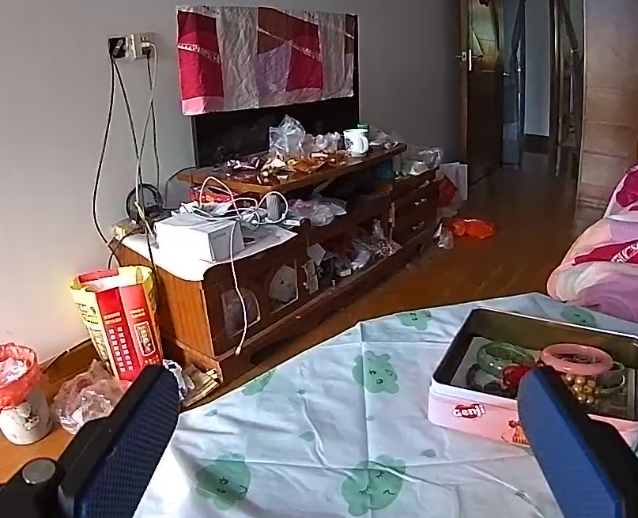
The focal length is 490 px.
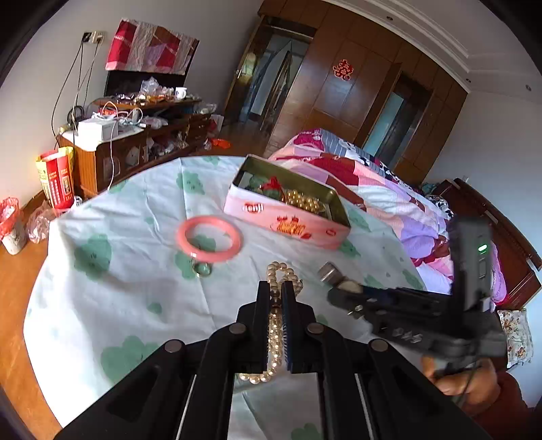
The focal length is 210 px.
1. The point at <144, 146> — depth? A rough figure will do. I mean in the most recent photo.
43 in
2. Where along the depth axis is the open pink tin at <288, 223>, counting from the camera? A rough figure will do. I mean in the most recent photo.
12 in
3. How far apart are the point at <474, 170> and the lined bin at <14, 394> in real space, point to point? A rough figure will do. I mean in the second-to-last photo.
126 in
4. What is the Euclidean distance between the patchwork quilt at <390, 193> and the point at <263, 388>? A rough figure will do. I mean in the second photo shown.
35 in
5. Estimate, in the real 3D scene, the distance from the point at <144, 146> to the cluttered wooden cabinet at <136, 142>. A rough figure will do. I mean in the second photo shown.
5 in
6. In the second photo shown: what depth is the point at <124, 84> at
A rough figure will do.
32 in
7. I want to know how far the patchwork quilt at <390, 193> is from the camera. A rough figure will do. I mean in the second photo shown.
31 in
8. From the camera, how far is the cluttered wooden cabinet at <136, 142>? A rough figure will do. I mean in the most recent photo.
38 in
